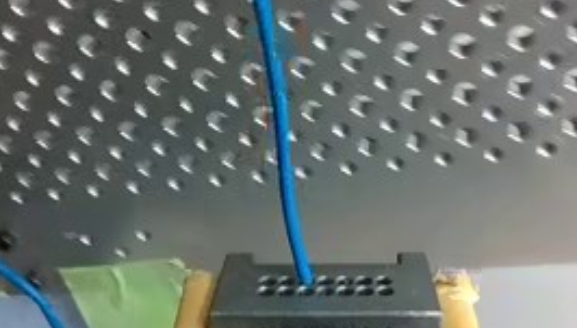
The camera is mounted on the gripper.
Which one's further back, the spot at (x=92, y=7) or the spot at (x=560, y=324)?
The farther one is the spot at (x=560, y=324).

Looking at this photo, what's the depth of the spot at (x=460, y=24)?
0.233 metres, roughly.

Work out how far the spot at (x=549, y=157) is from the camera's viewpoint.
Around 0.259 metres.

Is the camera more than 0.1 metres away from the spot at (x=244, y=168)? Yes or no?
yes

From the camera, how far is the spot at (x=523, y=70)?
Looks like 0.239 metres.

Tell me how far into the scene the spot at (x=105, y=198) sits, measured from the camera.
Looks like 0.310 metres.

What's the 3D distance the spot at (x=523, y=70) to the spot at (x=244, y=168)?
I'd say 0.122 metres.

